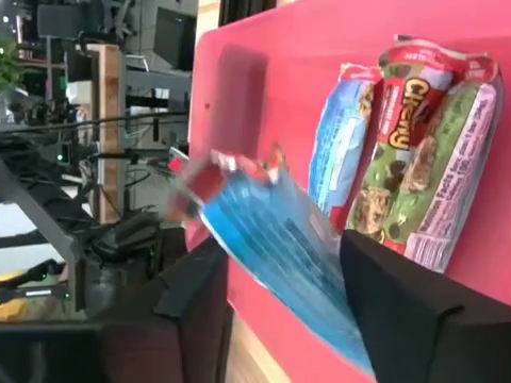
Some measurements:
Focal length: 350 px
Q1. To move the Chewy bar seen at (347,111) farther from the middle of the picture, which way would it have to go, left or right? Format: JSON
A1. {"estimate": "right"}

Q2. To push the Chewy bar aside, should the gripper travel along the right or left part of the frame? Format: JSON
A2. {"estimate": "right"}

